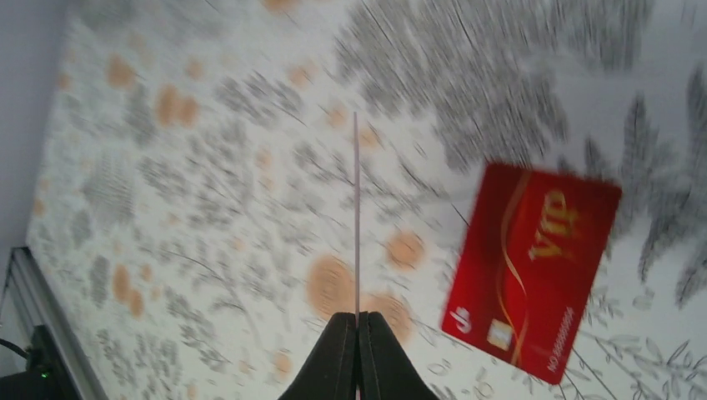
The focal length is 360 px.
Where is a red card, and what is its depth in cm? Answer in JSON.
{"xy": [544, 212], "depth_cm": 15.0}
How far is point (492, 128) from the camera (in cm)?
16.5
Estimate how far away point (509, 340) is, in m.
0.155
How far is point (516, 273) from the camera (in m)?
0.155
